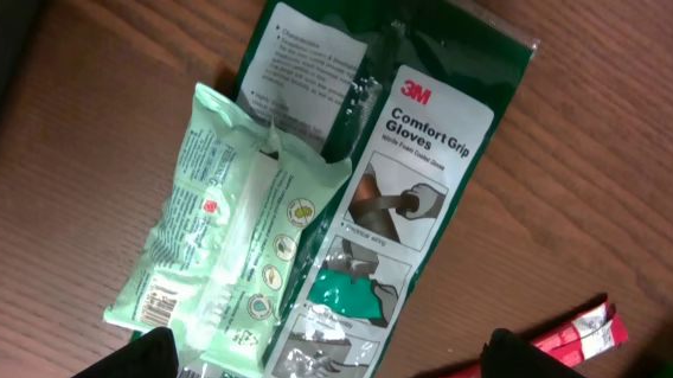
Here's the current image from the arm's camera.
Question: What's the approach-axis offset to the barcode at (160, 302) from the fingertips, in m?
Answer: 0.074 metres

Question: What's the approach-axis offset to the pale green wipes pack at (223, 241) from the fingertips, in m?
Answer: 0.083 metres

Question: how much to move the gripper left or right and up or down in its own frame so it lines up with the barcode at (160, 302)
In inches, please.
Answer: Left by 3.1 inches, down by 1.8 inches

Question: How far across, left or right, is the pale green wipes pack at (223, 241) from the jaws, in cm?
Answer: Left by 4.8 centimetres

